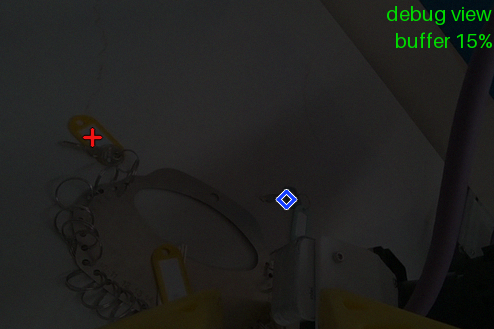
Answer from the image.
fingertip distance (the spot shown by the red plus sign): 22.2 cm
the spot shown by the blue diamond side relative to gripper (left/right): right
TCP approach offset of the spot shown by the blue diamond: 24.2 cm
